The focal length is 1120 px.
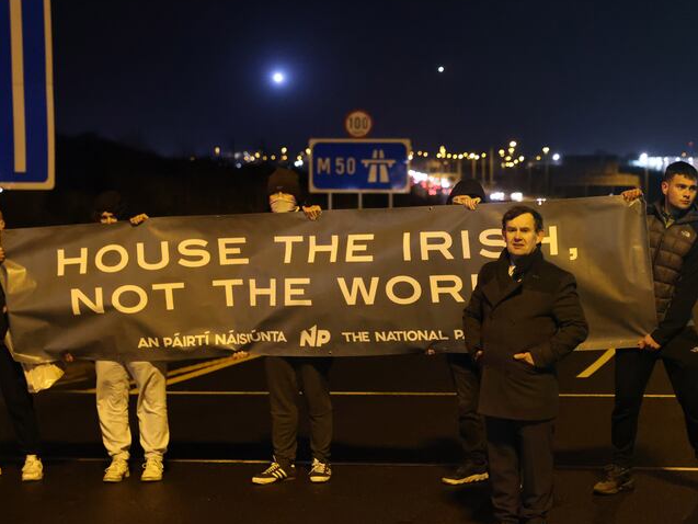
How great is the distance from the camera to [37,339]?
7.88 metres

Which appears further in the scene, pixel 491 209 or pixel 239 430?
pixel 239 430

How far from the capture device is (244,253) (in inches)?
312

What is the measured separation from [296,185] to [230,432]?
8.38ft

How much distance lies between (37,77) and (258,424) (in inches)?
236

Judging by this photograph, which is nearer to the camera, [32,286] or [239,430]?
[32,286]

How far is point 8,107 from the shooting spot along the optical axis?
13.5 m

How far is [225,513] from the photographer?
22.5 feet

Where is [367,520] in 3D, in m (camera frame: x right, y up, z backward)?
(0.11, -1.54, -6.67)

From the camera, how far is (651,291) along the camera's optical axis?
23.7ft

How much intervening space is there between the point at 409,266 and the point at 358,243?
1.28 ft

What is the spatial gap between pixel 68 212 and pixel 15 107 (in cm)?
2754

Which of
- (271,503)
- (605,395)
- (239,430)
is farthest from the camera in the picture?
(605,395)

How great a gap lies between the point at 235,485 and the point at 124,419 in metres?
0.92

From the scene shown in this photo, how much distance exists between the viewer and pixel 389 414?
33.7ft

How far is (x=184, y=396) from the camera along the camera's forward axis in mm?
11549

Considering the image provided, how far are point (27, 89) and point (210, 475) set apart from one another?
287 inches

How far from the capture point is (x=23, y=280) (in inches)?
312

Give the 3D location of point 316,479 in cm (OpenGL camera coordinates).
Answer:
(-22, -147, -754)

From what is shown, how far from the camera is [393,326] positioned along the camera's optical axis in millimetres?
7732

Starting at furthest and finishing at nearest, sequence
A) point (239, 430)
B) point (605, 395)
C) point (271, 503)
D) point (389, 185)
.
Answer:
point (389, 185)
point (605, 395)
point (239, 430)
point (271, 503)

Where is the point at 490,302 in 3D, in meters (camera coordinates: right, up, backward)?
(0.77, -0.22, -6.15)
